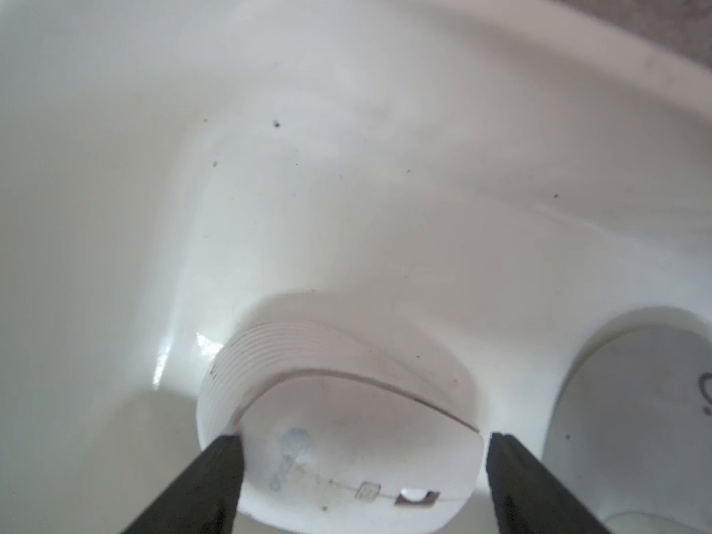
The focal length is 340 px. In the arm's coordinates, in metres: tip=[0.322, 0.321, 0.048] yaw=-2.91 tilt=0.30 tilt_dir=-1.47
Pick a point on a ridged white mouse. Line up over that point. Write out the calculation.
Ridged white mouse: pixel (349, 394)
Spot straight below the gripper: (370, 442)
Error right in the picture ≈ -0.007 m
Error up in the picture ≈ 0.011 m
Picture right, in the arm's axes = (cos(yaw), sin(yaw)) = (cos(-2.91), sin(-2.91)) = (-0.973, -0.230)
Picture up, in the arm's axes = (-sin(yaw), cos(yaw)) = (0.230, -0.973)
Move = error right × picture right + error up × picture up = -0.007 × (-0.973, -0.230) + 0.011 × (0.230, -0.973) = (0.009, -0.009) m
Goal = tip + move = (0.322, 0.321) + (0.009, -0.009) = (0.331, 0.312) m
Distance to move = √(0.009² + (-0.009)²) = 0.013 m
Lined up already (within 0.02 m)? 0.013 < 0.02, so yes
